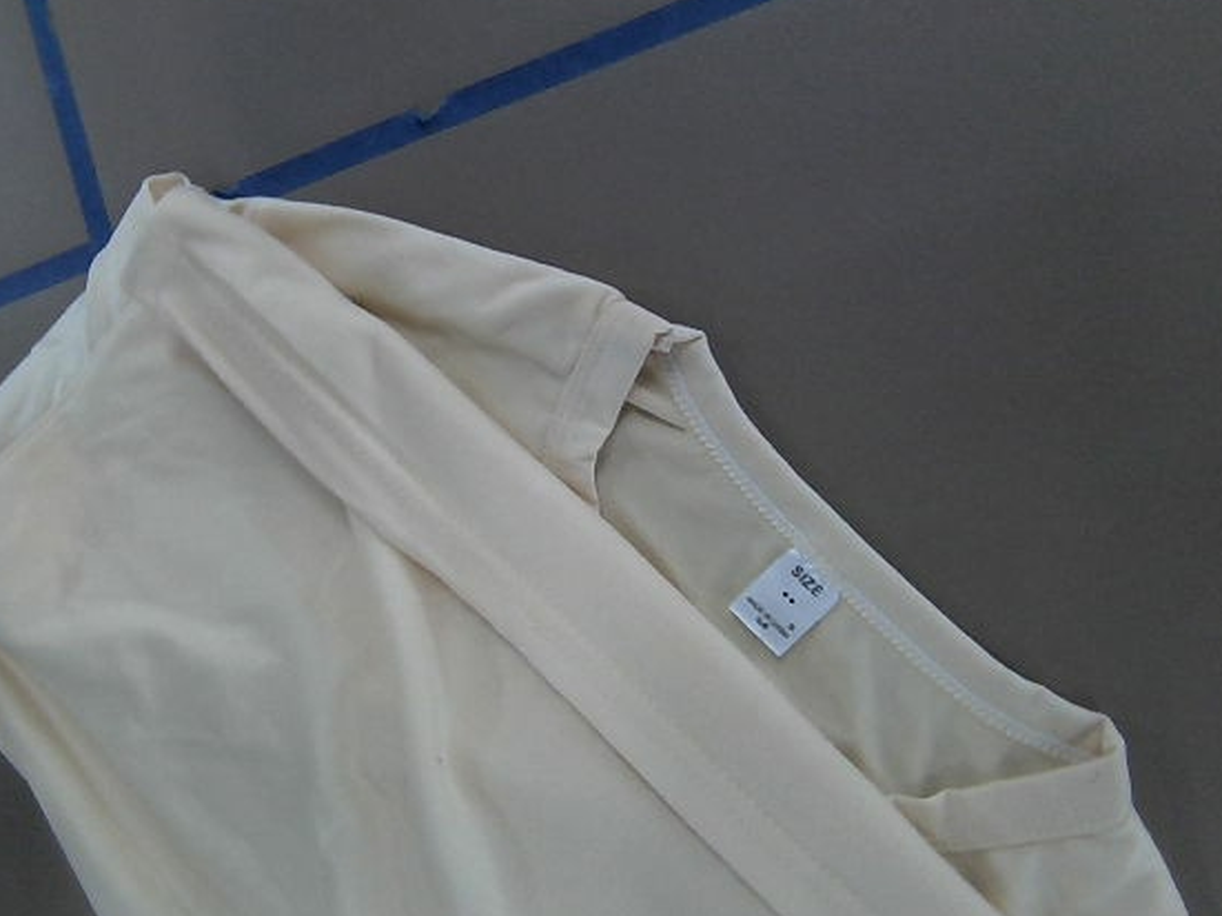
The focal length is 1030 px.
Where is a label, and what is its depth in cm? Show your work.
Pixel: (790, 597)
Opposite edges: (755, 632), (816, 571)
Apparent span = √((816 − 755)² + (632 − 571)²) = 86 px
Actual span ≈ 2.4 cm
Distance from the camera = focal length × actual span ÷ apparent span = 1030 × 2.4 ÷ 86 = 28.7 cm
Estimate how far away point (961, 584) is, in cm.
28.9
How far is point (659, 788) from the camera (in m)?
0.285
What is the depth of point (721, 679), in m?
0.278
